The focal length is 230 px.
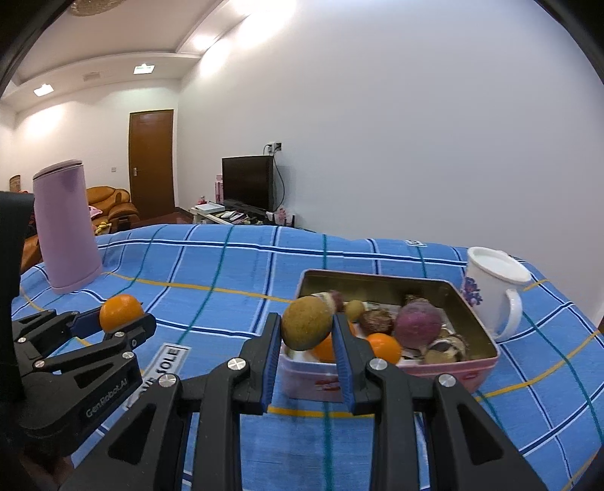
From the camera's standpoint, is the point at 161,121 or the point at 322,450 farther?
the point at 161,121

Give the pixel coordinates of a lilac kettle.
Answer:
[66,230]

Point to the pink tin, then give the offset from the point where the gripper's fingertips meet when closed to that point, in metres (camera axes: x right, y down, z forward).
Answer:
(485, 372), offset (0.162, 0.064, 0.013)

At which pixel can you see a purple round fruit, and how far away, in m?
[418,326], 0.202 m

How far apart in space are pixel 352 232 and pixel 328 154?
554 millimetres

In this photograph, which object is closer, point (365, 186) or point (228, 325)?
point (228, 325)

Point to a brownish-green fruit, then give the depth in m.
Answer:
(307, 328), 0.108 m

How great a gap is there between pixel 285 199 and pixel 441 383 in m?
1.864

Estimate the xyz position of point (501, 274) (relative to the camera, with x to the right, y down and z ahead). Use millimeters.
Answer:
(218, 15, 187)

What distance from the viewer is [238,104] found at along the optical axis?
1.960 metres

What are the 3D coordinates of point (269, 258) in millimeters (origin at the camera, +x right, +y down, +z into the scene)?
(-52, -3, 344)

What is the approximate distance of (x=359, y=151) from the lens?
1280mm

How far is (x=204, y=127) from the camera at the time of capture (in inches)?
101.84

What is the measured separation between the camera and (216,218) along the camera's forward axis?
78.60 inches

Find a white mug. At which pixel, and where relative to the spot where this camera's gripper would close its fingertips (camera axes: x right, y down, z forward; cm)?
[493, 293], offset (21.6, 0.1, 7.0)

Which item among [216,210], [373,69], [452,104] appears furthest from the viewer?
[216,210]

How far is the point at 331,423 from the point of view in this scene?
0.486ft

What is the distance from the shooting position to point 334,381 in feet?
0.516

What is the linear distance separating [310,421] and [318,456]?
0.107 ft

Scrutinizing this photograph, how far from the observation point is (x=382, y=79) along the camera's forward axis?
1.002 m

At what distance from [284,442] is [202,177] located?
336.9 centimetres

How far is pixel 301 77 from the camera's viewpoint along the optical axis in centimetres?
137.4
